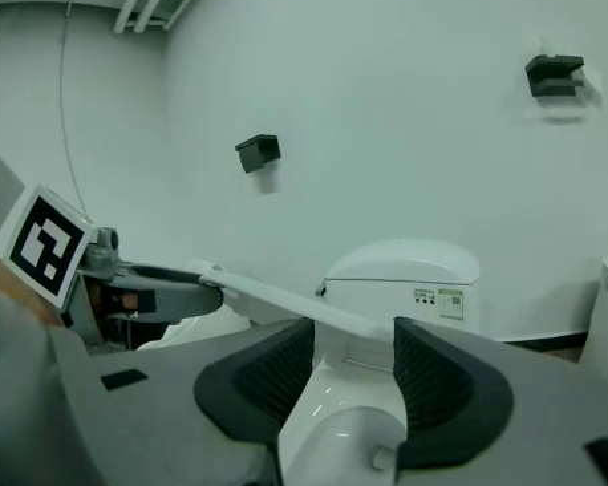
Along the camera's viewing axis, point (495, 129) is 35 cm out.
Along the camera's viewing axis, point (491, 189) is 43 cm out.
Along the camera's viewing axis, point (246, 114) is 90 cm out.
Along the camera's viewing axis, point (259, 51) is 73 cm out.
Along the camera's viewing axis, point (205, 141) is 117 cm out.
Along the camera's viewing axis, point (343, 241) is 82 cm out.
